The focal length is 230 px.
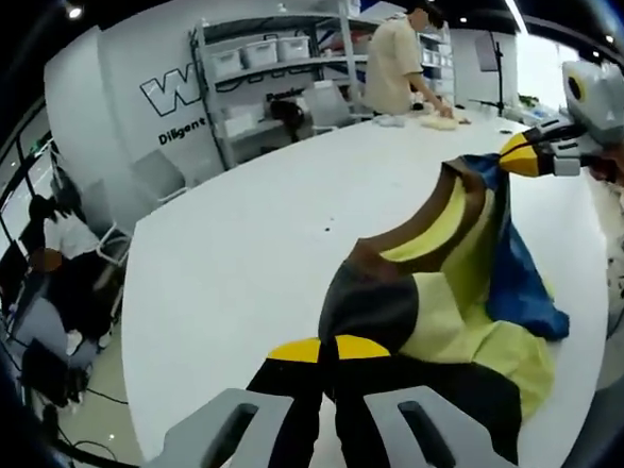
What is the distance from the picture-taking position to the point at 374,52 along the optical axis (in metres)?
1.007

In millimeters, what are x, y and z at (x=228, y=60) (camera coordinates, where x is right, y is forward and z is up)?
(-737, 1387, 1458)

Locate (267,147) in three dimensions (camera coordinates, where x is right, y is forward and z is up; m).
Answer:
(-0.516, 2.402, 0.980)

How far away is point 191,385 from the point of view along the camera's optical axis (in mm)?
222

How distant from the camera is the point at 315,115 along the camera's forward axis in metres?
1.779

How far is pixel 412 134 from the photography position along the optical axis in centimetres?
82.9

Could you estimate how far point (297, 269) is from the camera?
0.360 m

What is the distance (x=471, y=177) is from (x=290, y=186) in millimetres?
491

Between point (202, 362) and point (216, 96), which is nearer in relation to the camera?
point (202, 362)

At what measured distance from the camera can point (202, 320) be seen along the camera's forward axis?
0.308m

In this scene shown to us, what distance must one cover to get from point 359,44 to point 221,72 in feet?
6.455

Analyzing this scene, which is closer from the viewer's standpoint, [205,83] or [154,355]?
[154,355]

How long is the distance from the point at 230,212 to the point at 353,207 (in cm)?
31.3

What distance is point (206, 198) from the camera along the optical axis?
2.191 ft

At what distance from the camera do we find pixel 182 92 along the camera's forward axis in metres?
1.691

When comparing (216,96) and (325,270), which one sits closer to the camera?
(325,270)

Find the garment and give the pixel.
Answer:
(449, 288)

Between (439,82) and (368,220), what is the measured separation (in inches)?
176.99

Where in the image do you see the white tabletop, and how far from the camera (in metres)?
[247, 256], 0.408 metres
